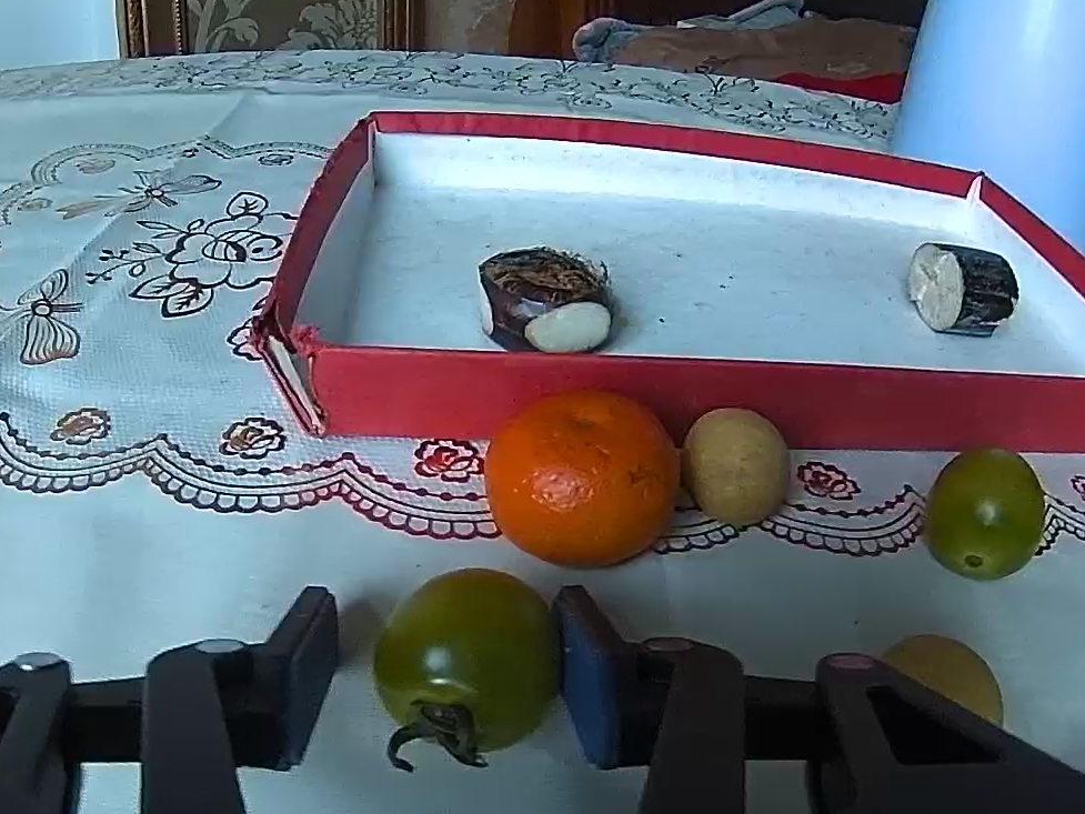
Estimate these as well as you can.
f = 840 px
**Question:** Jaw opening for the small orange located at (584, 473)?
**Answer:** 0.043 metres, roughly.

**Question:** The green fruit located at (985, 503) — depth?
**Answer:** Roughly 0.173 metres.

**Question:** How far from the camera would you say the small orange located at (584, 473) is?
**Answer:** That's 0.175 metres.

